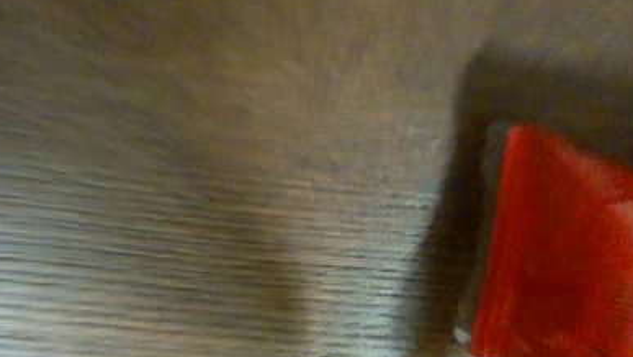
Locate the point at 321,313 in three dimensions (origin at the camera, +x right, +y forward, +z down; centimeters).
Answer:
(0.1, 10.0, 2.6)

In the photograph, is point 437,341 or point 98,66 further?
point 437,341

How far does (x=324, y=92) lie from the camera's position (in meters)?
0.09

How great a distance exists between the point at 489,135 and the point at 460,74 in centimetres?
1.2

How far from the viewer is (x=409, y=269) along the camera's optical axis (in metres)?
0.10

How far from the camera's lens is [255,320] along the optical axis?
9.9 cm

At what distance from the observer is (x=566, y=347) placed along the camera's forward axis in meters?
0.08

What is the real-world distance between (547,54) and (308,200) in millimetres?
46

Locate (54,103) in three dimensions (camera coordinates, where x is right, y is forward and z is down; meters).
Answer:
(-0.041, 0.084, -0.012)

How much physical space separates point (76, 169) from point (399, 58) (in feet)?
0.18

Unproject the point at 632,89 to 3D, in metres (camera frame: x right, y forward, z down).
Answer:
(0.053, 0.090, -0.015)

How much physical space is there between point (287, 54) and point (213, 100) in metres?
0.01

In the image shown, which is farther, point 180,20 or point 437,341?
point 437,341

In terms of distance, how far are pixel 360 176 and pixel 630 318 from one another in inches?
1.79

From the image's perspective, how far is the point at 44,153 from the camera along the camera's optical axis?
0.284 feet

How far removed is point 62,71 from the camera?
83 millimetres

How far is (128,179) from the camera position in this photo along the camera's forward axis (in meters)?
0.09

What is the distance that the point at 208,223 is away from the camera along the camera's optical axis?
9.2cm

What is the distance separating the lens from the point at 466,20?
84 millimetres

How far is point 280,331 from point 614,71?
0.07 meters
